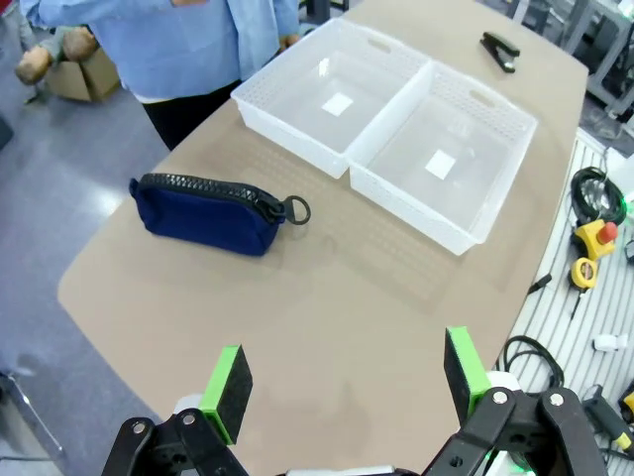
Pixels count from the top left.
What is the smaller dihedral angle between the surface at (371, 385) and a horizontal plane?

about 0 deg

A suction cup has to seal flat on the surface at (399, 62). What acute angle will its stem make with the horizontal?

about 7 deg

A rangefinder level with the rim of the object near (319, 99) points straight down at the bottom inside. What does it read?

about 7.3 centimeters

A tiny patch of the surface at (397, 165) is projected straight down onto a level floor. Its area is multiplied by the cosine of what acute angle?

about 1 deg

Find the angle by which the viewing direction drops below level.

about 66 deg

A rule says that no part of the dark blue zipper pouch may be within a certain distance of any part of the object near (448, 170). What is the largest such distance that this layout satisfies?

about 6.5 centimeters

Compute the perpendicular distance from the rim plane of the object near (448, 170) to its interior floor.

about 7.1 centimeters

